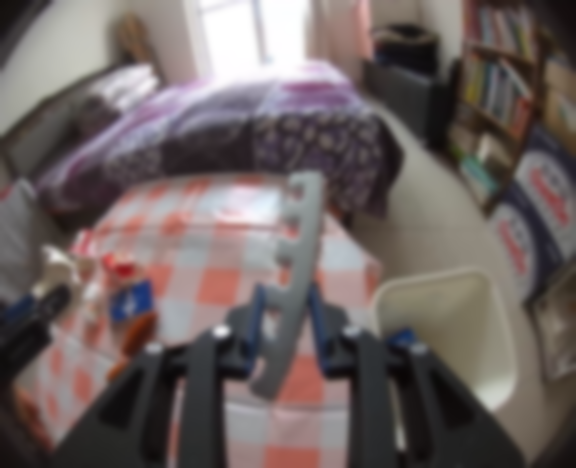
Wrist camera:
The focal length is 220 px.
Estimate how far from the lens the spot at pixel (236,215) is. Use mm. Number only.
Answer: 367
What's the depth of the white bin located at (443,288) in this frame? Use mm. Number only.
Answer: 274
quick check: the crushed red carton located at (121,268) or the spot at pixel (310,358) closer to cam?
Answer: spot at pixel (310,358)
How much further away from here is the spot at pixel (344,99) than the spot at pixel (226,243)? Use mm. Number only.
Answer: 170
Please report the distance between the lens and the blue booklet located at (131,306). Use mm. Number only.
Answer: 251
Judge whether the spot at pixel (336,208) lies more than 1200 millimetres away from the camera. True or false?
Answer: False
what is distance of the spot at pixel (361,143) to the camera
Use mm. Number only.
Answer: 420
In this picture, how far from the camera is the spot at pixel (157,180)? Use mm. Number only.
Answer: 500
